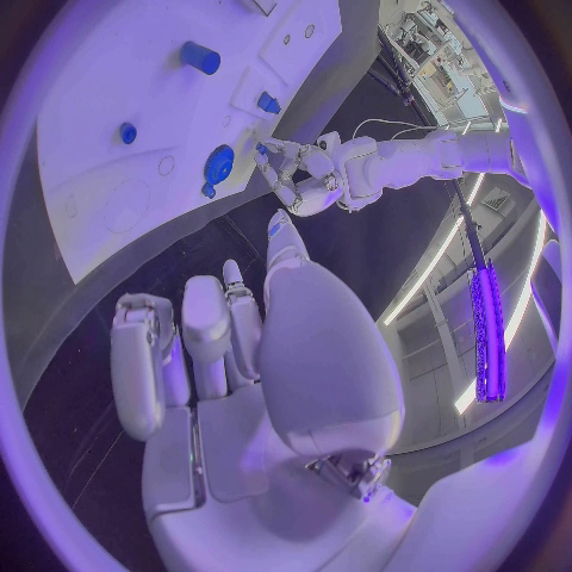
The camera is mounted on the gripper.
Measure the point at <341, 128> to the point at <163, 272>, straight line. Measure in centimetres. Approximately 93.7 centimetres.
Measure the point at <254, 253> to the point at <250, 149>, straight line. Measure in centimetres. Approximately 71.8 centimetres.
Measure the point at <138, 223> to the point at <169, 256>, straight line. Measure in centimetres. Approximately 60.5 centimetres.
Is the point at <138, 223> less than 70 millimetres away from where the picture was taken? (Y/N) N.
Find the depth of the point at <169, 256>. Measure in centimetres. That's 67.0 centimetres.
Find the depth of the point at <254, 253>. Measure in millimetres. Looks like 998 millimetres.
